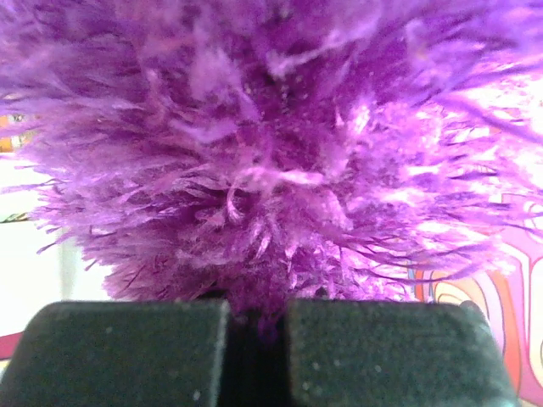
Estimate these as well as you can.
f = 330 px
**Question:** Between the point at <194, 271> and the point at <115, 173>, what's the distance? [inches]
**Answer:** 1.2 in.

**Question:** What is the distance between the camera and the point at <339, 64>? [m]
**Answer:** 0.068 m.

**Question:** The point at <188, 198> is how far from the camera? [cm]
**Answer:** 8.5 cm.

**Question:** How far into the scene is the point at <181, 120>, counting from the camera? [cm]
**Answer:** 7.5 cm.

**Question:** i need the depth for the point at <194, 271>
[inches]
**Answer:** 3.5 in.

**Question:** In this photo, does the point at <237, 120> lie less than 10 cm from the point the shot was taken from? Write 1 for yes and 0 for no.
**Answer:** 1

